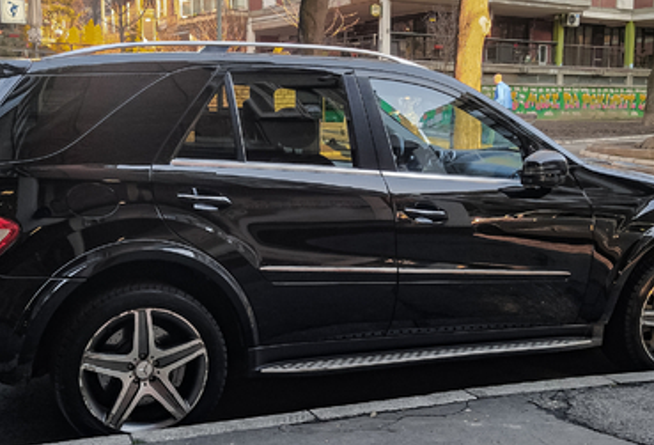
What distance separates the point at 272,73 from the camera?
4488 millimetres

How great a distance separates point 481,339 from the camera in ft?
15.8

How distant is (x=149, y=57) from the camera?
4335 mm

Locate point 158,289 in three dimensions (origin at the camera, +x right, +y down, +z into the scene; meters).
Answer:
(-0.76, 0.31, 4.11)

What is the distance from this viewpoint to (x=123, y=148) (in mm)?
4131

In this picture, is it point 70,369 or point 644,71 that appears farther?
point 644,71

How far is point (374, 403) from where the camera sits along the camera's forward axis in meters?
4.53

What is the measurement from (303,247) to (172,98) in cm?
93

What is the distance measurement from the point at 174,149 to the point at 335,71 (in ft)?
3.12

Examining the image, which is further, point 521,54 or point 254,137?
point 521,54

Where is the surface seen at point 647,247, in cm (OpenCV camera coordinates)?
(178, 14, 504)

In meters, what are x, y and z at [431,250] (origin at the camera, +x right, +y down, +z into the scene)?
(0.52, 0.14, 4.56)

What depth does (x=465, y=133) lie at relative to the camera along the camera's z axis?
483 cm

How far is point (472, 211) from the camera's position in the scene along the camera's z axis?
15.3 ft

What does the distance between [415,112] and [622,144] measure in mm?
21356

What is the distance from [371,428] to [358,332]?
510 mm

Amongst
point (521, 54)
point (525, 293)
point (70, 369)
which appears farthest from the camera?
point (521, 54)

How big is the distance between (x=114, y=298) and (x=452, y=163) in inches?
74.8

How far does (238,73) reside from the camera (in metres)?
4.40

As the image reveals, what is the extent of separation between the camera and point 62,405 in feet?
13.3

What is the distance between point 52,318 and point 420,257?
1.79 metres

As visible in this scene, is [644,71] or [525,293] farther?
[644,71]

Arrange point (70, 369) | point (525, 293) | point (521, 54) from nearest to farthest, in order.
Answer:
point (70, 369) → point (525, 293) → point (521, 54)
